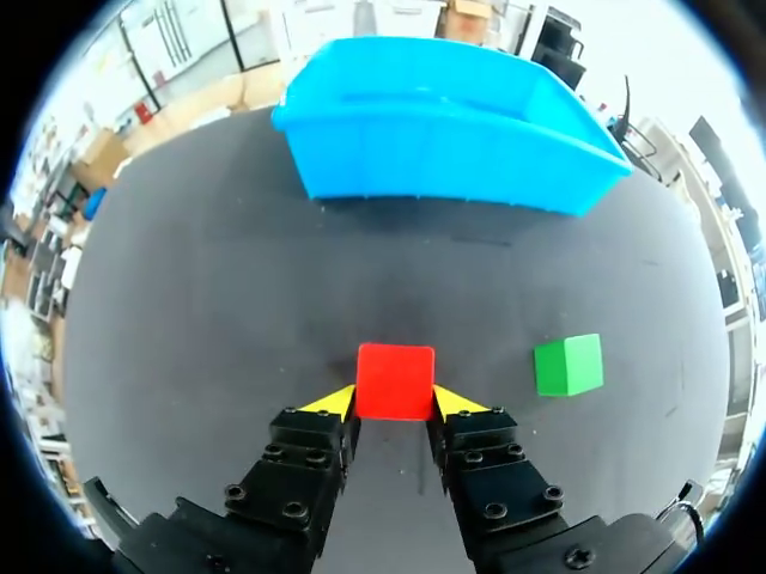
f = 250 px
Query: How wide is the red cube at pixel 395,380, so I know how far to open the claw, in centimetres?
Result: 3.2 centimetres.
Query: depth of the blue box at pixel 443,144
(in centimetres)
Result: 11.4 centimetres.
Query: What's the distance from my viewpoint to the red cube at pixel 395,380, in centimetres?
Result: 9.8 centimetres.
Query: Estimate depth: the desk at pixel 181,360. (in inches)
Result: 4.6 inches.
